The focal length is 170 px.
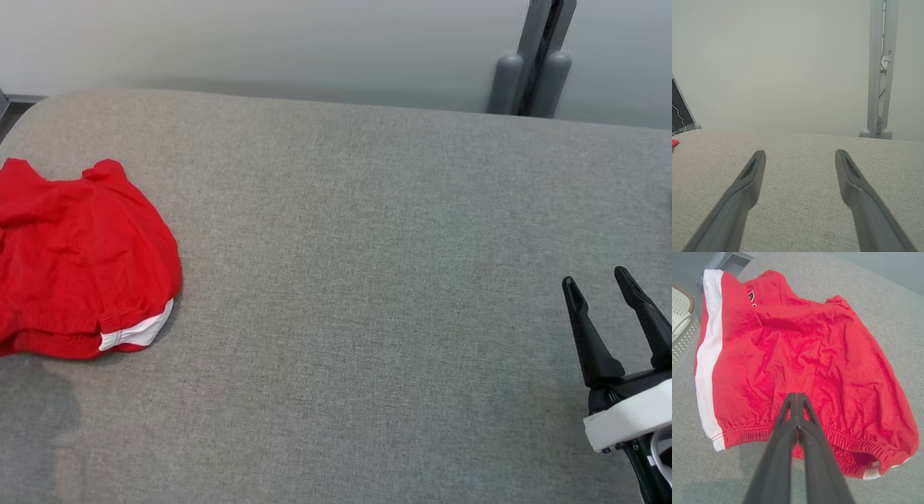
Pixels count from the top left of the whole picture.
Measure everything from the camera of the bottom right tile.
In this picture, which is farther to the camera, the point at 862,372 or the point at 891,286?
the point at 891,286

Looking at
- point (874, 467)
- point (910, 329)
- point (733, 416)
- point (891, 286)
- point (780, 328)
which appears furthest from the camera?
point (891, 286)

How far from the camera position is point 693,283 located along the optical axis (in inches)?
28.43

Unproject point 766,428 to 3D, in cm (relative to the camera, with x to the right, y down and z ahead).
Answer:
(-3.1, 5.1, 16.9)

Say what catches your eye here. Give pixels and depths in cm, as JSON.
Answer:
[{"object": "garment", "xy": [804, 349], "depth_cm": 21.8}]

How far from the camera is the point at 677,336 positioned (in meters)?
0.47

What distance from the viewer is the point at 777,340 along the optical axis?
211 mm

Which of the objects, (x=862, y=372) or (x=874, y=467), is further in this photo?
(x=862, y=372)

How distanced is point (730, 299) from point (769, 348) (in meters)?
0.07

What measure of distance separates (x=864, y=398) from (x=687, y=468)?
0.21 m

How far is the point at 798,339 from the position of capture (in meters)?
0.23

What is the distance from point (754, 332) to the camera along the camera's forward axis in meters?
0.22

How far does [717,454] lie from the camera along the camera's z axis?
0.19m

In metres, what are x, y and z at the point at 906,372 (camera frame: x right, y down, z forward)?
(0.153, -0.008, 0.240)

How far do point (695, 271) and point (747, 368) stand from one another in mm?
802

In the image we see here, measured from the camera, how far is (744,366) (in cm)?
20.0

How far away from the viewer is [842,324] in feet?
0.71
